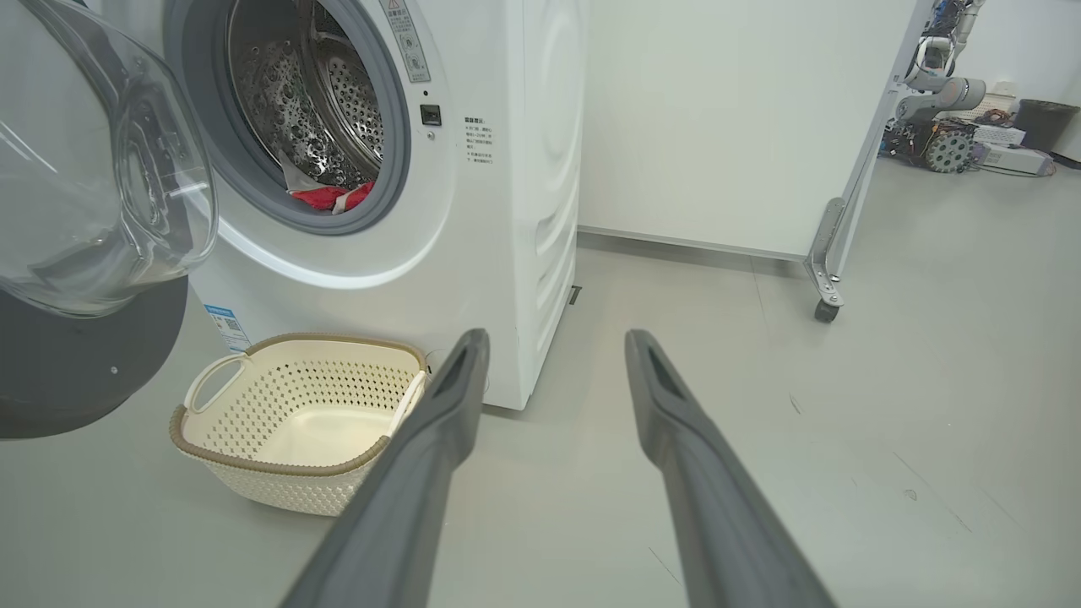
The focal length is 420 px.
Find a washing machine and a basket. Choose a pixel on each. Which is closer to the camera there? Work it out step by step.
Washing machine: at (410, 95), depth ~ 44.1 cm
Basket: at (290, 431), depth ~ 66.0 cm
Compare the depths: 44.1 < 66.0
Answer: washing machine
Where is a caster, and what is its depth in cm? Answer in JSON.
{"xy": [823, 311], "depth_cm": 91.1}
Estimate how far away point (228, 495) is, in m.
0.602
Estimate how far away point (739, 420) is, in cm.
71.5
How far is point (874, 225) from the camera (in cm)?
132.5
